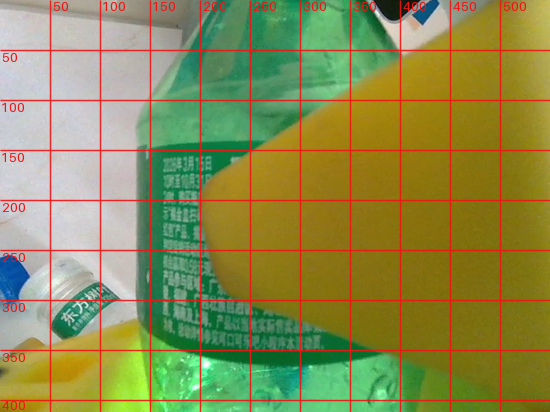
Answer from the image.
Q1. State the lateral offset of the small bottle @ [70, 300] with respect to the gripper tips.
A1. Left by 129 mm

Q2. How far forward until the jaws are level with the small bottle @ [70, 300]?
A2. 90 mm

